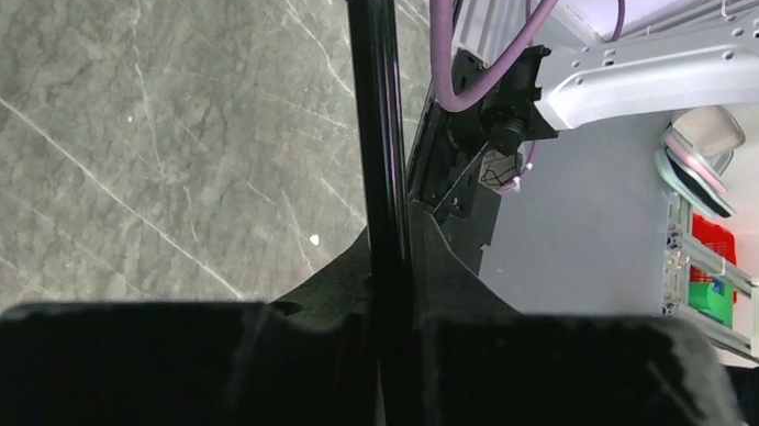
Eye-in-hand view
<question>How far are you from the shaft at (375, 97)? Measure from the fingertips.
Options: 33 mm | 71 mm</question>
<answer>71 mm</answer>
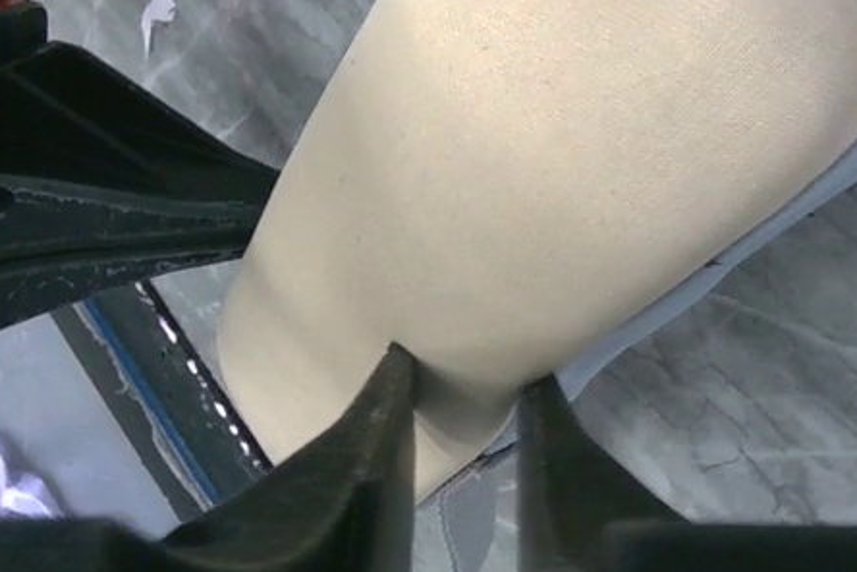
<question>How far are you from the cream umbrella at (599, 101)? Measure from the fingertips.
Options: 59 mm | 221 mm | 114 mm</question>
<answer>59 mm</answer>
